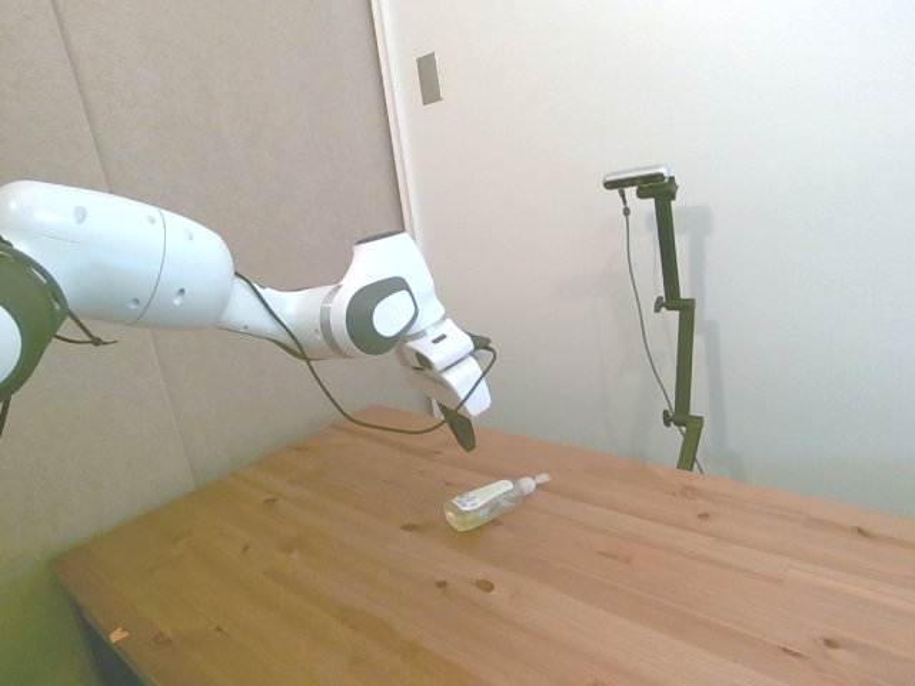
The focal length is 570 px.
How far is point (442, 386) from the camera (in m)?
0.77
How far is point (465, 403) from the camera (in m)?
0.73
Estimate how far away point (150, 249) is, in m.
0.47
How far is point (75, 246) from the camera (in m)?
0.43
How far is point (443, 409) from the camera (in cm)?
84.3
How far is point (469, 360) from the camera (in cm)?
73.6
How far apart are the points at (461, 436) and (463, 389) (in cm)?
13.9
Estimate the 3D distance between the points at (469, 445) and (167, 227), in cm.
51.8
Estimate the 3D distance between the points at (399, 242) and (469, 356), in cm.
17.1
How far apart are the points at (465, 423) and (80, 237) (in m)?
0.54
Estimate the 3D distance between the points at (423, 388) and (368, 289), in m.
0.23
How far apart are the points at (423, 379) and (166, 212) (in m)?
0.42
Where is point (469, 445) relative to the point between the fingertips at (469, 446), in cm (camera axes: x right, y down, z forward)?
0.0, -0.4, -1.1
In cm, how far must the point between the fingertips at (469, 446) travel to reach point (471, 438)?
2.1
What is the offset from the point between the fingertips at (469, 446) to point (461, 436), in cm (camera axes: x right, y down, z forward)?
-1.3, -1.9, -2.5
